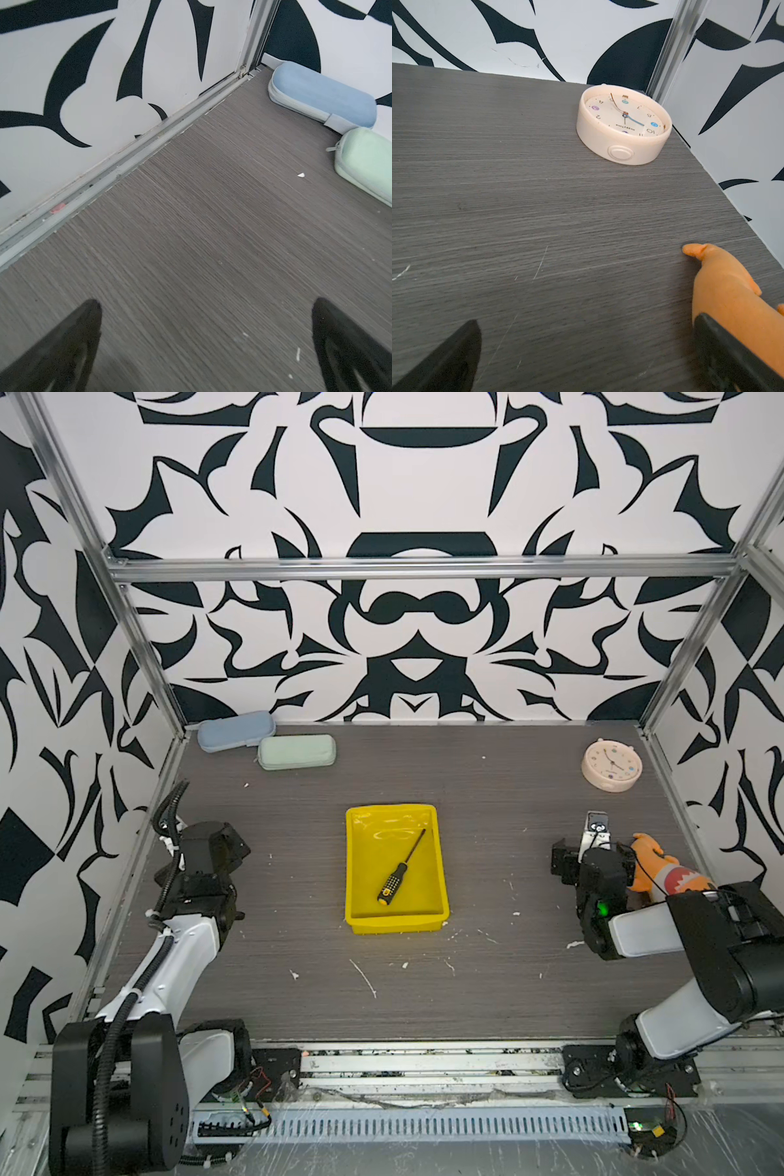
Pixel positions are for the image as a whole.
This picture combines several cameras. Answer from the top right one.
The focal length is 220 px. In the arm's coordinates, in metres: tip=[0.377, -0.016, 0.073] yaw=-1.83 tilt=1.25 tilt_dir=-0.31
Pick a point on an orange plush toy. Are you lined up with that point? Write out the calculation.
Orange plush toy: pixel (729, 305)
Where the gripper would land if lowered vertically: (580, 355)
Offset right in the image ≈ 0.084 m
Offset up in the image ≈ 0.019 m
Image right, in the arm's axes = (cos(yaw), sin(yaw)) = (cos(-1.83), sin(-1.83)) = (-0.256, -0.967)
Image up, in the arm's axes = (-sin(yaw), cos(yaw)) = (0.967, -0.256)
Move = offset right × image right + offset up × image up = 0.084 × (-0.256, -0.967) + 0.019 × (0.967, -0.256) = (-0.003, -0.086) m
Target = tip + move = (0.377, -0.016) + (-0.003, -0.086) = (0.374, -0.102) m
Length of the move = √((-0.003)² + (-0.086)²) = 0.086 m
Lined up (within 0.02 m)? 0.086 ≥ 0.02, so no
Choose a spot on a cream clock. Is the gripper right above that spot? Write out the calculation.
Cream clock: pixel (625, 125)
Where the gripper would land if lowered vertically: (580, 355)
Offset right in the image ≈ 0.038 m
Offset up in the image ≈ 0.219 m
Image right, in the arm's axes = (cos(yaw), sin(yaw)) = (cos(-1.83), sin(-1.83)) = (-0.256, -0.967)
Image up, in the arm's axes = (-sin(yaw), cos(yaw)) = (0.967, -0.256)
Move = offset right × image right + offset up × image up = 0.038 × (-0.256, -0.967) + 0.219 × (0.967, -0.256) = (0.202, -0.093) m
Target = tip + move = (0.377, -0.016) + (0.202, -0.093) = (0.579, -0.109) m
Length of the move = √(0.202² + (-0.093)²) = 0.222 m
Lined up (within 0.02 m)? 0.222 ≥ 0.02, so no
